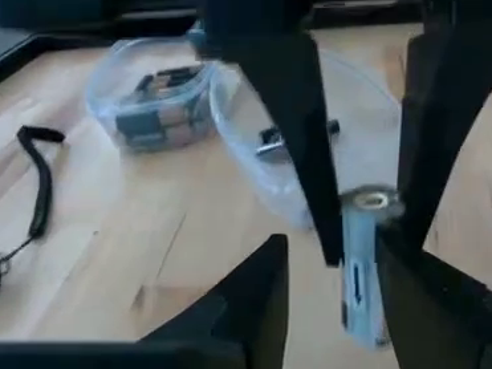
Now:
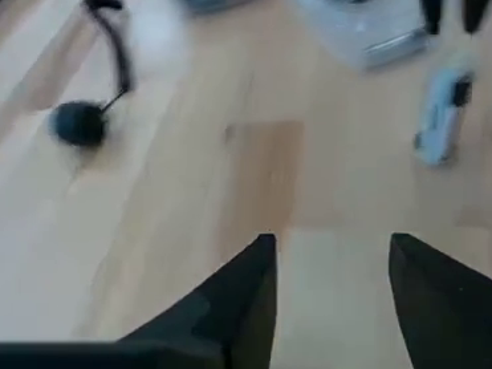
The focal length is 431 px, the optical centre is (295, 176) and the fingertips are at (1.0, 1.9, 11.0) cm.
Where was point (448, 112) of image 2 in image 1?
[374, 279]
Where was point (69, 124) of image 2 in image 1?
out of view
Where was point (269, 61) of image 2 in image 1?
[202, 210]
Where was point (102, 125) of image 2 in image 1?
out of view
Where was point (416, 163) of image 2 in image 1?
[348, 347]
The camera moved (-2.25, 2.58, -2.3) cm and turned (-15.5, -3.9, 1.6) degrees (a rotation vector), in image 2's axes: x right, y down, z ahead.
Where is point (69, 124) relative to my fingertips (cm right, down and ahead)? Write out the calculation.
Match in image 1: out of view, so can't triangulate
Estimated depth ≈ 25.5 cm
Right of the camera = (x − centre x) × depth / focal length = (69 − 295) × 25.5 / 431 = -13.4 cm
Down from the camera = (y − centre y) × depth / focal length = (124 − 176) × 25.5 / 431 = -3.1 cm
From the fingertips = (right, down, depth) − fingertips = (-13.4, -3.1, 25.5) − (1.0, 1.9, 11.0) = (-14.4, -5.0, 14.5) cm
Is that point where the fingertips would close? no
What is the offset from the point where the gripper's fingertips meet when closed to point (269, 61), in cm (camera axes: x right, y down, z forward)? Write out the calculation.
Match in image 1: (202, 210)
Lens distortion: small
Without the rotation = (202, 210) rotated by (15.5, 3.9, -1.6) degrees = (231, 95)
Shift in x = 231 − 269 = -38 px
Pixels from centre = 231 − 295 = -64 px
Depth = (focal length × move right − pixels from centre × move ahead) / shift = (431 × (-2.25) − (-64) × (-2.3)) / (-38) = (-969.75 − 147.2) / (-38) = -1116.95 / (-38) = 29.4 cm
Right of the camera = (x − centre x) × depth / focal length = (269 − 295) × 29.4 / 431 = -1.8 cm
Down from the camera = (y − centre y) × depth / focal length = (61 − 176) × 29.4 / 431 = -7.8 cm
From the fingertips = (right, down, depth) − fingertips = (-1.8, -7.8, 29.4) − (1.0, 1.9, 11.0) = (-2.8, -9.7, 18.4) cm
Is that point where the fingertips would close? no
